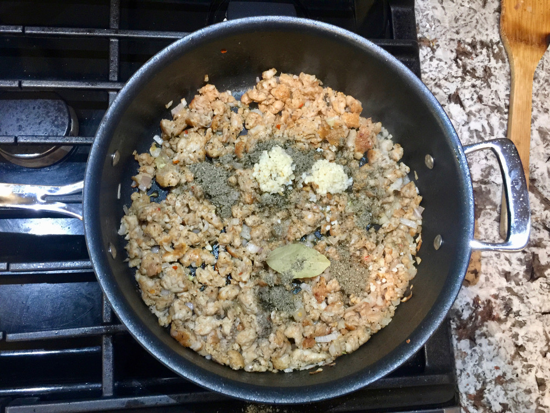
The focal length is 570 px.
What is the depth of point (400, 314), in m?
0.517
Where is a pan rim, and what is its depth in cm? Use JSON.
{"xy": [146, 333], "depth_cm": 44.8}
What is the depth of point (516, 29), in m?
0.564
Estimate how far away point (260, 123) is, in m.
0.549
